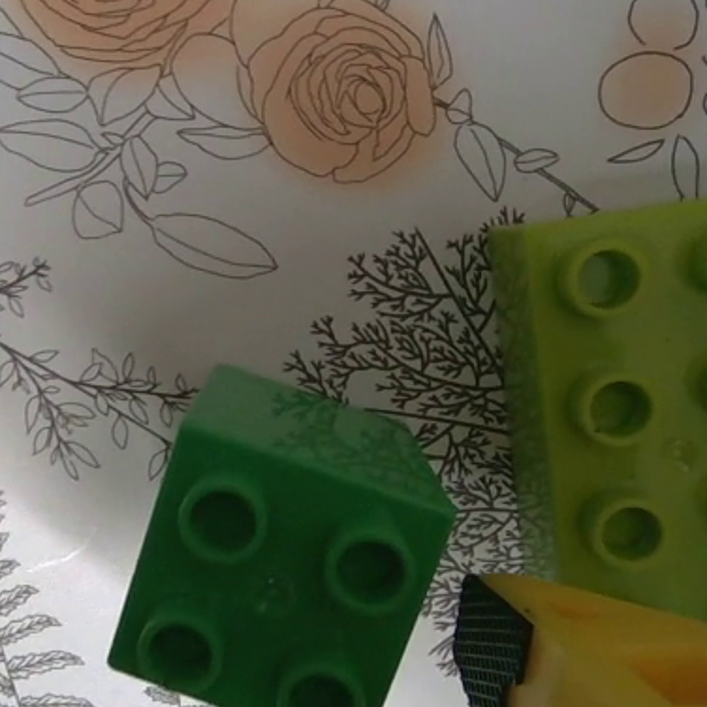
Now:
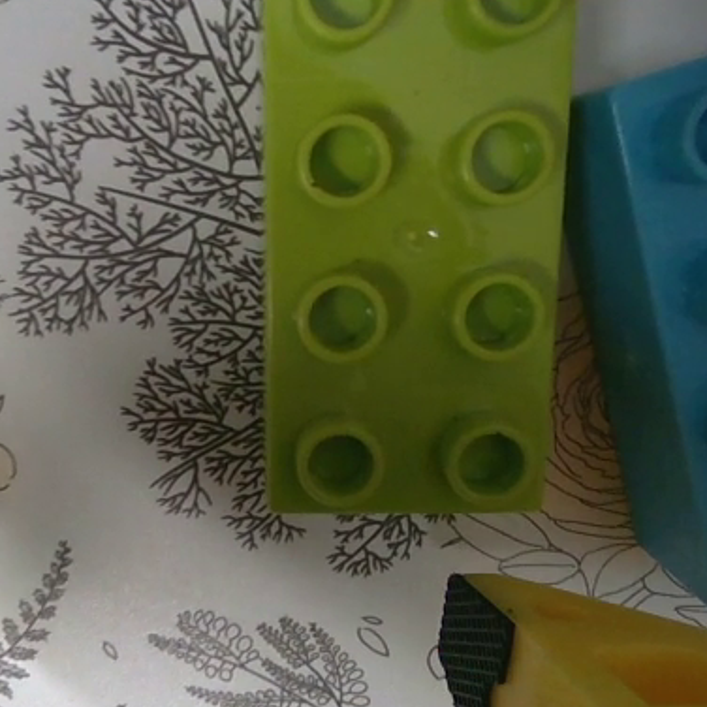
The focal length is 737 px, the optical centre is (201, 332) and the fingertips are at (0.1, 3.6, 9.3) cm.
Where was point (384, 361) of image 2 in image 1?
[669, 563]
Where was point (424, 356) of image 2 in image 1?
[703, 555]
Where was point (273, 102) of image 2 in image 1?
[547, 361]
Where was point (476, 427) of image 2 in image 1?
out of view
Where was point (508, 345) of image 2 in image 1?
out of view
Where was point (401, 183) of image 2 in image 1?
[666, 417]
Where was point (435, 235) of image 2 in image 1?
[703, 457]
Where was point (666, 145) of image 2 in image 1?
out of view
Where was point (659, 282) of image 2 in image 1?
out of view
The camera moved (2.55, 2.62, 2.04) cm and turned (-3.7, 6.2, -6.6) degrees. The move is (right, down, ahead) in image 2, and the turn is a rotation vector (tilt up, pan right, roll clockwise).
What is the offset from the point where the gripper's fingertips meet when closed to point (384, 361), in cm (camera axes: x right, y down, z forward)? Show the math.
Same point in image 1: (669, 563)
Lens distortion: small
Without the rotation = (669, 563) rotated by (3.7, -6.2, 6.6) degrees = (532, 544)
Disparity in y = 544 - 361 = 183 px
Pixels from centre = 544 - 332 = 212 px
Depth = (focal length · move down - pixels from centre · move ahead) / disparity = (737 · 2.62 - 212 · 2.04) / 183 = (1930.94 - 432.48) / 183 = 1498.46 / 183 = 8.2 cm
Right of the camera = (x - centre x) · depth / focal length = (384 - 201) · 8.2 / 737 = 2.0 cm
Down from the camera = (y - centre y) · depth / focal length = (361 - 332) · 8.2 / 737 = 0.3 cm
From the fingertips = (right, down, depth) - fingertips = (2.0, 0.3, 8.2) - (0.1, 3.6, 9.3) = (1.9, -3.3, -1.1) cm
Between the fingers? no
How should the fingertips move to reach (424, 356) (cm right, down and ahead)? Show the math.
Same point in image 1: (703, 555)
Lens distortion: small
Without the rotation = (703, 555) rotated by (3.7, -6.2, 6.6) degrees = (563, 539)
Disparity in y = 539 - 356 = 183 px
Pixels from centre = 539 - 332 = 207 px
Depth = (focal length · move down - pixels from centre · move ahead) / disparity = (737 · 2.62 - 207 · 2.04) / 183 = (1930.94 - 422.28) / 183 = 1508.66 / 183 = 8.2 cm
Right of the camera = (x - centre x) · depth / focal length = (424 - 201) · 8.2 / 737 = 2.5 cm
Down from the camera = (y - centre y) · depth / focal length = (356 - 332) · 8.2 / 737 = 0.3 cm
From the fingertips = (right, down, depth) - fingertips = (2.5, 0.3, 8.2) - (0.1, 3.6, 9.3) = (2.4, -3.3, -1.1) cm
Between the fingers? no
